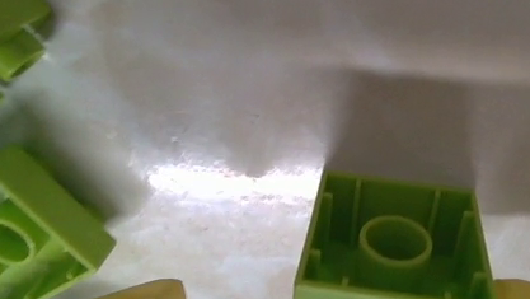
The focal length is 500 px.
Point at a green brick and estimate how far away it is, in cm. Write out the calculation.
Pixel: (394, 278)
Edges: (299, 266), (494, 293)
Size in the image = √((494 - 299)² + (293 - 266)²) = 197 px
Actual size ≈ 3.1 cm
Depth = focal length · actual size / size in the image = 500 · 3.1 / 197 = 7.9 cm
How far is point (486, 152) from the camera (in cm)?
9.8
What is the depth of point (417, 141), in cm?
9.9
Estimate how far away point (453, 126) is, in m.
0.096
